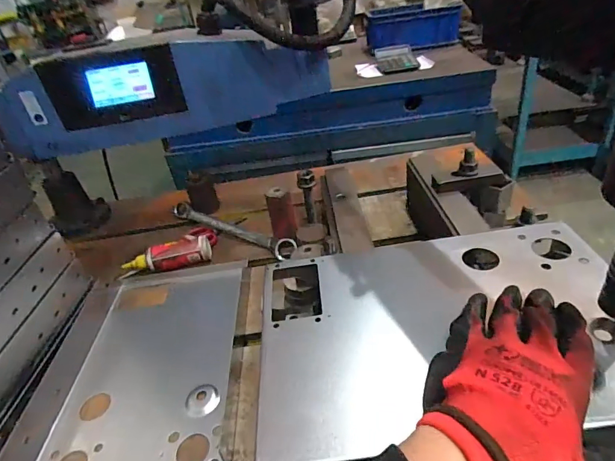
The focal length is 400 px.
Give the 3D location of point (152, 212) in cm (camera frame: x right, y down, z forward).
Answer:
(-29.5, -3.4, 77.0)

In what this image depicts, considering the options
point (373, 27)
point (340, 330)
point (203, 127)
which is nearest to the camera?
point (340, 330)

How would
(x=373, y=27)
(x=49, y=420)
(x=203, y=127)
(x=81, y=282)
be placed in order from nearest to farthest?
(x=49, y=420) → (x=81, y=282) → (x=203, y=127) → (x=373, y=27)

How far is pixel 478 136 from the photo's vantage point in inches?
48.02

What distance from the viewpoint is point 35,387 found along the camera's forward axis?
17.36 inches

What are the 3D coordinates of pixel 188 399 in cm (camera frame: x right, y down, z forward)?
(-12.9, 18.5, 44.0)

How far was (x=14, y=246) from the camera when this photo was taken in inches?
17.57

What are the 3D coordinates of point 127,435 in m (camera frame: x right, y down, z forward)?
(-0.184, 0.210, 0.416)

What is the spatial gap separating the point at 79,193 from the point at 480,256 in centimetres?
74.3

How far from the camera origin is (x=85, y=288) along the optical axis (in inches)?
21.27

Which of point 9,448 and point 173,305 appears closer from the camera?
point 9,448

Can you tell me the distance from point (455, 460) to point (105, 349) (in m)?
0.46

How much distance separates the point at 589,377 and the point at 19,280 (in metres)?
0.53

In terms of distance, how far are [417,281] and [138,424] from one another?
0.33 m

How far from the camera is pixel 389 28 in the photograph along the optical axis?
4.380 ft

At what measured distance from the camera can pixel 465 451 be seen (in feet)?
0.66

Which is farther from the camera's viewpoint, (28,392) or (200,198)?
(200,198)

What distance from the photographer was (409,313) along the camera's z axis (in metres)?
0.34

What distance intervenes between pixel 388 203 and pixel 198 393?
43.0 cm

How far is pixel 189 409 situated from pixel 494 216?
0.46m

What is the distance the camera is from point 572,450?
213 mm

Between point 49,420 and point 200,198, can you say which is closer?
point 49,420

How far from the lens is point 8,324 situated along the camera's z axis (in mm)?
424
